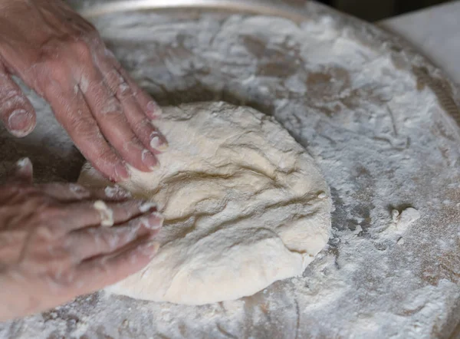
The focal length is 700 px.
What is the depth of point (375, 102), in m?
0.65
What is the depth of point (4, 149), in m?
0.59
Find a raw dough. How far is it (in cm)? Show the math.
Pixel: (227, 206)
Endpoints: (167, 301), (277, 123)
Size in the image = sqrt((277 - 167)^2 + (301 - 123)^2) = 209 px
True size: about 15.5 cm
Depth = focal length * true size / size in the image = 700 * 15.5 / 209 = 51.9 cm
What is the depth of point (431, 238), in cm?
53.6
